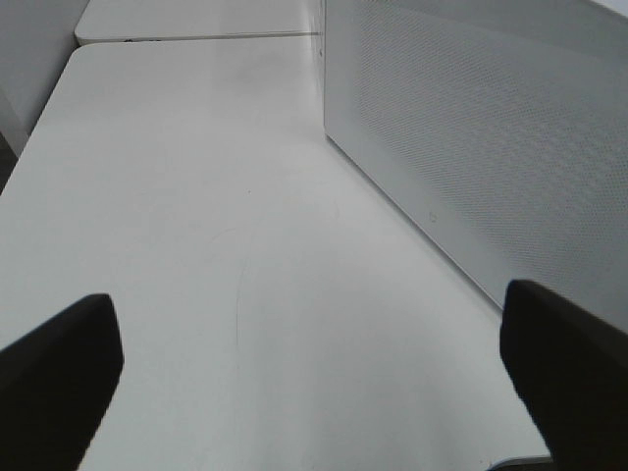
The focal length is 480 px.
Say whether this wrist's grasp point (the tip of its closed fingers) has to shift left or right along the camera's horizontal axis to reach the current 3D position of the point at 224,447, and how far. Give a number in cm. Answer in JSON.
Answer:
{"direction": "left", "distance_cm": 6.0}

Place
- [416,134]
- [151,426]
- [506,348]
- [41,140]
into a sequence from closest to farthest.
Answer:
[506,348] < [151,426] < [416,134] < [41,140]

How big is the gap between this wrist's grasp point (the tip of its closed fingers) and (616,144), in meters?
0.22

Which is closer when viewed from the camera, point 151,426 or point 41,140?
point 151,426

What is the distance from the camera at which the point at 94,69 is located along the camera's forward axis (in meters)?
0.67

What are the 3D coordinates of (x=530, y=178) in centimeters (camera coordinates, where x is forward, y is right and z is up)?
(31.7, 14.2, 2.3)

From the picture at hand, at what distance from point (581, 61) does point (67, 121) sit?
555 millimetres

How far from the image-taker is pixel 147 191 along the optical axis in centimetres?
50.8

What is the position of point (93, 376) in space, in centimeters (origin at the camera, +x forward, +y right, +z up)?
(10.8, -4.8, -3.6)

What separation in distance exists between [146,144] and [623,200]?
0.47m

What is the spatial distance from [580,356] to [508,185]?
26.3 cm

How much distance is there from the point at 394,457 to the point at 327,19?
37.4 centimetres

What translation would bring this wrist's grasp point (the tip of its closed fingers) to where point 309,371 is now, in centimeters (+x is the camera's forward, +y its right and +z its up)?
(25.1, -0.2, -8.9)

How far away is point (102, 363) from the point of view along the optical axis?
0.11m

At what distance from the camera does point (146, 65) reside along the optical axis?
67.6 cm

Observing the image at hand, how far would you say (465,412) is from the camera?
0.35m

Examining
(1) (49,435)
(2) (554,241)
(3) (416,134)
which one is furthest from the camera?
(3) (416,134)

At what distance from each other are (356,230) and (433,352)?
0.14 meters

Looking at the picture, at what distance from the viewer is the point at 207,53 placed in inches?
27.29

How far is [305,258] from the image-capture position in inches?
17.51

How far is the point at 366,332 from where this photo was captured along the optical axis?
39.3cm

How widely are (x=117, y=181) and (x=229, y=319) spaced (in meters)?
0.22

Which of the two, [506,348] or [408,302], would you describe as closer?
[506,348]

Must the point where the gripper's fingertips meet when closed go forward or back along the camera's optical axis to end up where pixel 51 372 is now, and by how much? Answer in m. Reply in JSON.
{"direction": "back", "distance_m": 0.028}

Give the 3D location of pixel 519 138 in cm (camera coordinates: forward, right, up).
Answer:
(31.3, 13.3, 4.8)

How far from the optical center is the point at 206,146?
0.56 m

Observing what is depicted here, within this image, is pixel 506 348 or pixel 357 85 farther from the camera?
pixel 357 85
